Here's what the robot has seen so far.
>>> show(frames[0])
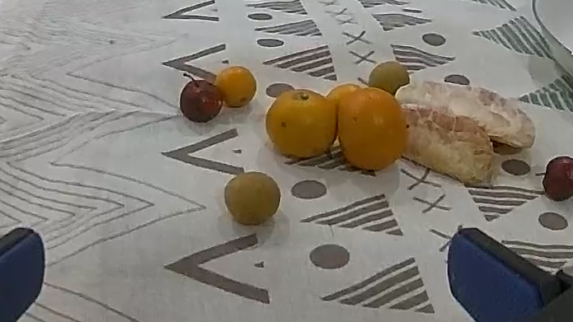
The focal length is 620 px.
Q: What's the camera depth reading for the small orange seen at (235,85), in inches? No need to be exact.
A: about 14 in
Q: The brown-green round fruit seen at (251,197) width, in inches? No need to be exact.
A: about 1 in
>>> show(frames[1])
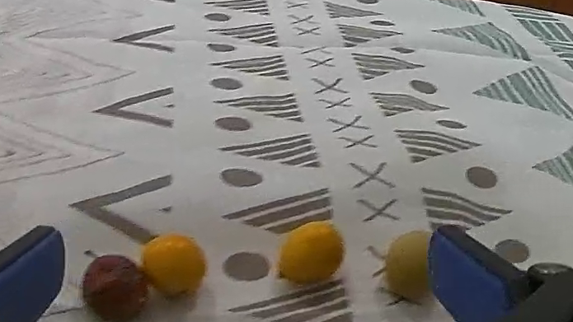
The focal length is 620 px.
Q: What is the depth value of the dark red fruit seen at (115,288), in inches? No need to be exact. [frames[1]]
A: about 8 in
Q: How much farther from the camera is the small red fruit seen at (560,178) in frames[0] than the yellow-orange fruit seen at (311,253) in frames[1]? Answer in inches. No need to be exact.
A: 3 in
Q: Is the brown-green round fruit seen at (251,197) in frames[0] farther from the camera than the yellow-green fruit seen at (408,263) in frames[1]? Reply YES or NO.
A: YES
